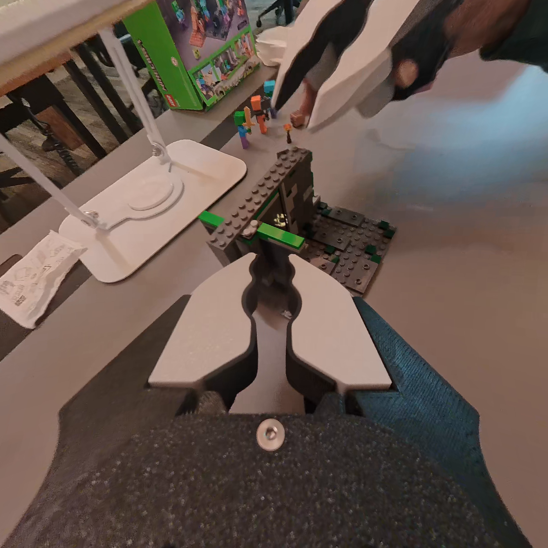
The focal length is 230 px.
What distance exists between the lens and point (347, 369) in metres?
0.067

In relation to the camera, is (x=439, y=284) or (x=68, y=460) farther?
(x=439, y=284)

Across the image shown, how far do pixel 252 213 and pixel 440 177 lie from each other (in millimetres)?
222

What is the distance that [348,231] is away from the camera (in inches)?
9.04

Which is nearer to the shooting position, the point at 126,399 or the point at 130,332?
the point at 126,399

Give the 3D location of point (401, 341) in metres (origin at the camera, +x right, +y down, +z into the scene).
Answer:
(0.042, 0.022, 0.076)

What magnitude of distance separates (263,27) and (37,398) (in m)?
4.116

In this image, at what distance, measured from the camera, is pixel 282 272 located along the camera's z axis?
18.7 cm

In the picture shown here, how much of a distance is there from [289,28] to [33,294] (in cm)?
59.1

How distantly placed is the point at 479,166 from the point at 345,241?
0.569ft

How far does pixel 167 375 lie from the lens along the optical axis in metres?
0.064

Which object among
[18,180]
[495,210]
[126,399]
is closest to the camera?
[126,399]

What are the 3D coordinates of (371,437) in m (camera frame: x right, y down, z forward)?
(0.021, 0.034, 0.049)

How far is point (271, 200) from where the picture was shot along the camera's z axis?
17.0cm

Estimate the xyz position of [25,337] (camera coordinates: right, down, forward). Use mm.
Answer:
(-246, 63, 234)

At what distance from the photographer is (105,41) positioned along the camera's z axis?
0.767ft

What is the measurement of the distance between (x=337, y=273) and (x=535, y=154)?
251 millimetres

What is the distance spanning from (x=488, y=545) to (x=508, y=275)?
0.712ft

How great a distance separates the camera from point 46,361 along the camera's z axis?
216 mm

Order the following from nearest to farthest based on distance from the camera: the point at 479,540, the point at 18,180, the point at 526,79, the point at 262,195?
1. the point at 479,540
2. the point at 262,195
3. the point at 526,79
4. the point at 18,180

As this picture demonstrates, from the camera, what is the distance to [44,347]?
0.737ft

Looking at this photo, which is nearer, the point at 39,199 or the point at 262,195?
the point at 262,195

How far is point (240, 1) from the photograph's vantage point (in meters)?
0.407
